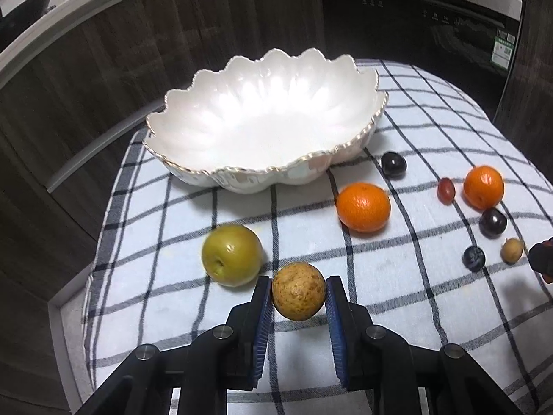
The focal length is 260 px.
Question: Okay, the green apple at (x=232, y=253) versus the round tan speckled fruit at (x=297, y=289): which one's closer to the camera?
A: the green apple B: the round tan speckled fruit
Answer: B: the round tan speckled fruit

Question: Which of the checked cloth at (x=149, y=289) and the built-in oven at (x=453, y=27) is at the front, depth-wise?
A: the built-in oven B: the checked cloth
Answer: B: the checked cloth

Question: How far apart, point to point, are the round tan speckled fruit at (x=297, y=289) and the checked cloth at (x=149, y=289)?
A: 17.4 centimeters B: 30.8 centimeters
Answer: A: 17.4 centimeters

Question: Looking at the green apple at (x=232, y=253), how wide is it?
A: 4.6 centimeters B: 15.6 centimeters C: 8.5 centimeters
Answer: A: 4.6 centimeters

Question: Checking: how far is the white scalloped bowl at (x=279, y=117) from my camera right now?
A: 17.7 centimeters B: 65.3 centimeters C: 34.0 centimeters
Answer: C: 34.0 centimeters

